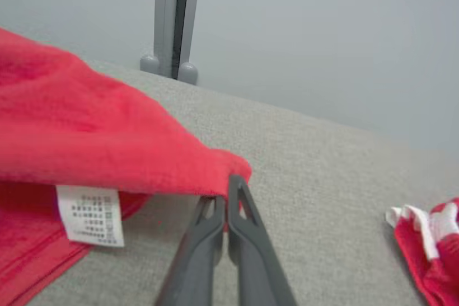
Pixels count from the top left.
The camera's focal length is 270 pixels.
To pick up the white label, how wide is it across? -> About 27 millimetres, judging by the image.
